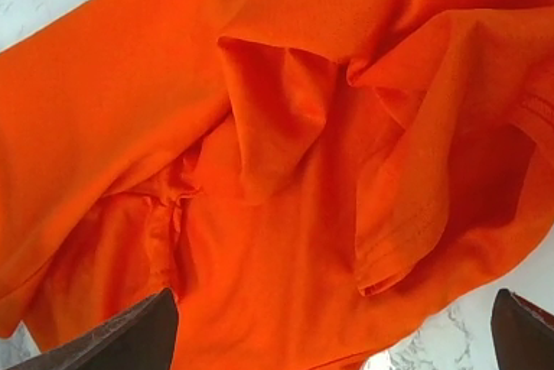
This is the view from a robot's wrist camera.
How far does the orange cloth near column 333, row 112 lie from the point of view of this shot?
It's roughly 26 cm from the lens.
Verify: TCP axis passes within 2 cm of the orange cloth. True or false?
False
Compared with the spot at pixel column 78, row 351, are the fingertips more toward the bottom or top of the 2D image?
The fingertips are closer to the top edge than the spot at pixel column 78, row 351.
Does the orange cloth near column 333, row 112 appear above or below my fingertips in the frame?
In the frame, the orange cloth near column 333, row 112 is above the fingertips.
